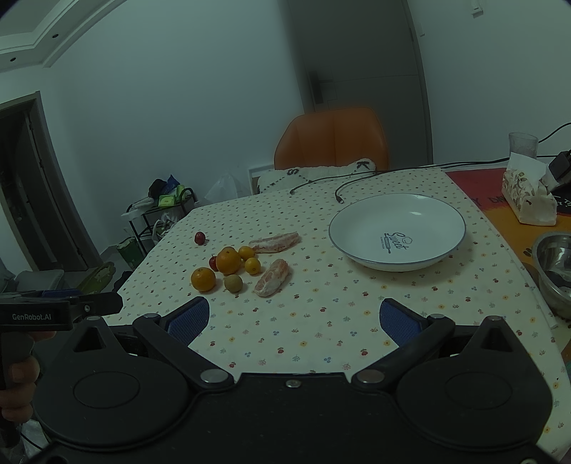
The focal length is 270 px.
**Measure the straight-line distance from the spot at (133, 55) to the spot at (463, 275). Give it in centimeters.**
~240.9cm

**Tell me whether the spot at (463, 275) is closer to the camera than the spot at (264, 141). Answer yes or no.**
yes

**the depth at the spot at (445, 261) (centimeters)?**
~32.3cm

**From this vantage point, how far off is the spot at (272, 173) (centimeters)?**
~104.5cm

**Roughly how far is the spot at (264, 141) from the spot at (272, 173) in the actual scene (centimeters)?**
~88.6cm

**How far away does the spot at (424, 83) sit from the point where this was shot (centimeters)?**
~146.0cm

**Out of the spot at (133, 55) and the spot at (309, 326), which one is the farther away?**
the spot at (133, 55)

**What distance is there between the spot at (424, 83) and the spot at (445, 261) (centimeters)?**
~171.7cm

